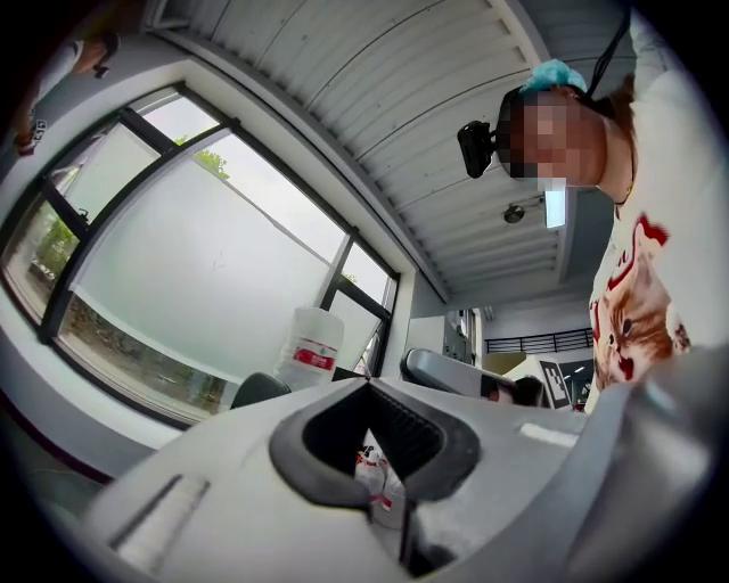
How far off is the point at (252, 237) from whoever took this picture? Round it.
Approximately 110 centimeters.
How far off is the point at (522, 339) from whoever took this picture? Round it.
Approximately 532 centimeters.
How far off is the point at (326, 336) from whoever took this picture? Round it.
Approximately 70 centimeters.
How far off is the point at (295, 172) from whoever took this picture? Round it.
Approximately 137 centimeters.
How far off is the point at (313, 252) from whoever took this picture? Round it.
Approximately 147 centimeters.
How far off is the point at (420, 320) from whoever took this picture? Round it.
Approximately 173 centimeters.
